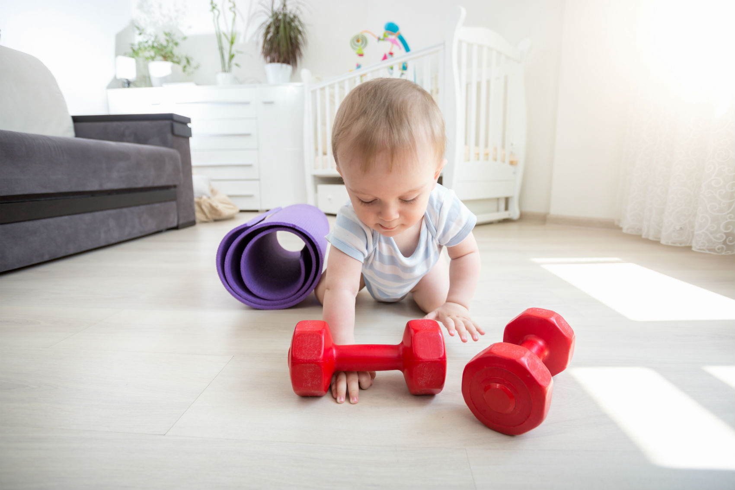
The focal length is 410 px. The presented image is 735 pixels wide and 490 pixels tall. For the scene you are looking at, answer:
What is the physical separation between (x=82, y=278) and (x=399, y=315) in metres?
0.96

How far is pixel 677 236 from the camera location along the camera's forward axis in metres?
1.62

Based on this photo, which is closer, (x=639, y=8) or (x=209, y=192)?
(x=639, y=8)

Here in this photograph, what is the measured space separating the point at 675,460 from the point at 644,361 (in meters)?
0.25

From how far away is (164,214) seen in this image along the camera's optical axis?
2035mm

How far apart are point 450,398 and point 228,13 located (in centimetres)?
373

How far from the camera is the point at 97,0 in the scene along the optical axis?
121 inches

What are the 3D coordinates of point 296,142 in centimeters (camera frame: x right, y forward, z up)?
(-53, 306, 76)

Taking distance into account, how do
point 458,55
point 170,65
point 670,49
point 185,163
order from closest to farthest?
point 670,49
point 185,163
point 458,55
point 170,65

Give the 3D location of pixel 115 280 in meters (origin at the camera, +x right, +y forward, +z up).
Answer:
(-0.73, 1.20, -0.10)

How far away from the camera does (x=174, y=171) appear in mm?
2100

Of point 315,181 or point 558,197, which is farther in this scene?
point 315,181

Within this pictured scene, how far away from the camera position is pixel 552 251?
1590 millimetres

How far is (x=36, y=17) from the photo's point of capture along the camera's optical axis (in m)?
2.53

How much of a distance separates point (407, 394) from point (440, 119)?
40 centimetres

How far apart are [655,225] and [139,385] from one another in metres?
1.94

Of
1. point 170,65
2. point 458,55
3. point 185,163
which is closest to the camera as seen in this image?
point 185,163

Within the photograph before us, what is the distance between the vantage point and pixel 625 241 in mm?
1794

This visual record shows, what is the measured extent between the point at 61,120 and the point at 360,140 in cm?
200

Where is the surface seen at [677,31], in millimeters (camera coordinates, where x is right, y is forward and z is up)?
(1233, 1646, 850)

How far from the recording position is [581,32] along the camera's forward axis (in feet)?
7.24

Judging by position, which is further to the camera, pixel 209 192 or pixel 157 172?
pixel 209 192

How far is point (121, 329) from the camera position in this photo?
826 mm
